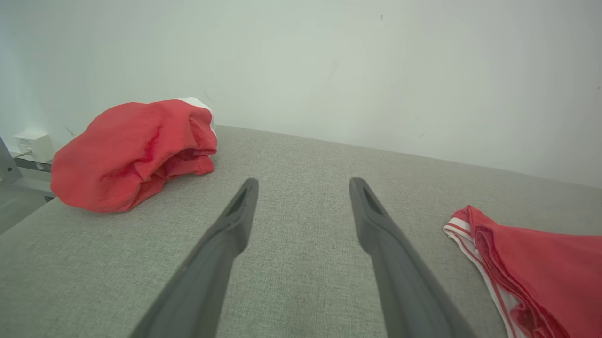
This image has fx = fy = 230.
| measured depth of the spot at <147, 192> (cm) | 25.5 |
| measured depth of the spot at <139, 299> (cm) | 17.1 |
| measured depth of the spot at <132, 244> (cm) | 20.8 |
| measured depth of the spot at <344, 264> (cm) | 20.8 |
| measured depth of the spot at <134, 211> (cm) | 24.1 |
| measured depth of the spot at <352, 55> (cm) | 52.1 |
